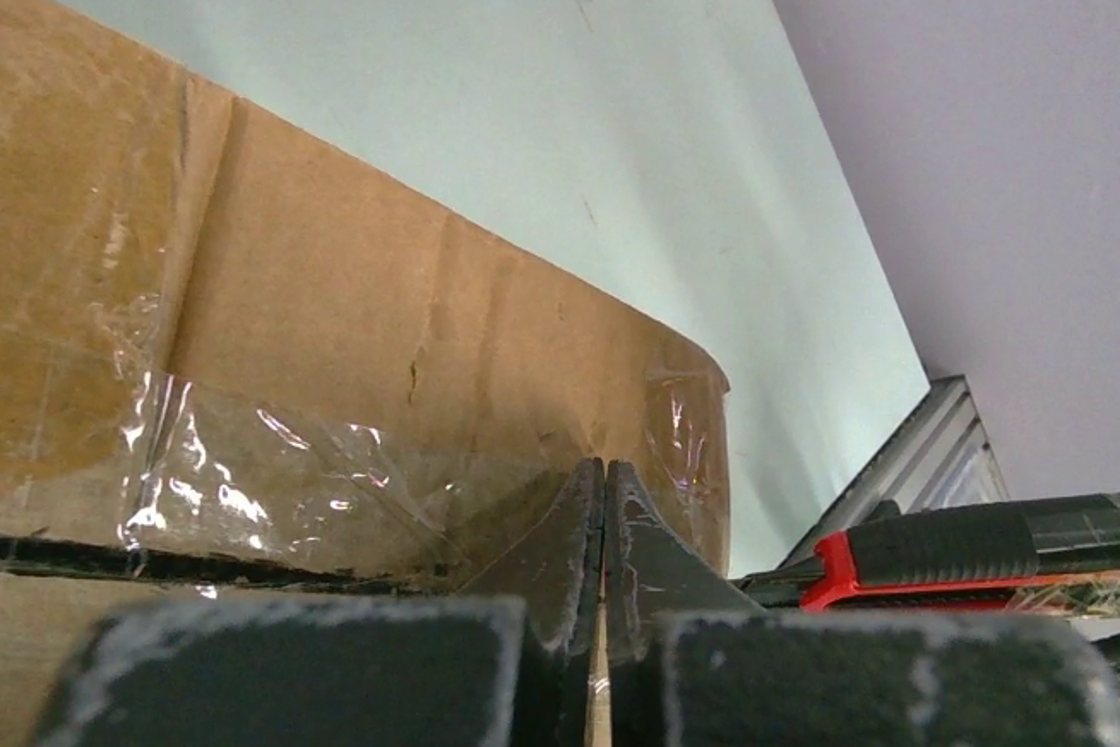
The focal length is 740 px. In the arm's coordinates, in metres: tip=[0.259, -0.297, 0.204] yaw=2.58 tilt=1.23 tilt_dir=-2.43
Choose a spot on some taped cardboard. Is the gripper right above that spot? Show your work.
Taped cardboard: at (362, 322)
Spot straight below the gripper: (601, 478)
Offset right in the picture ~ -0.052 m
Offset up in the picture ~ 0.022 m
Picture right, in the arm's axes = (cos(yaw), sin(yaw)) = (cos(2.58), sin(2.58)) = (-0.846, 0.533)
Picture up, in the arm's axes = (-sin(yaw), cos(yaw)) = (-0.533, -0.846)
Move = offset right * picture right + offset up * picture up = -0.052 * (-0.846, 0.533) + 0.022 * (-0.533, -0.846) = (0.032, -0.046) m
New position = tip + move = (0.259, -0.297) + (0.032, -0.046) = (0.291, -0.343) m
Distance to move = sqrt(0.032**2 + (-0.046)**2) = 0.056 m
Lined up (within 0.02 m)? 0.056 >= 0.02, so no
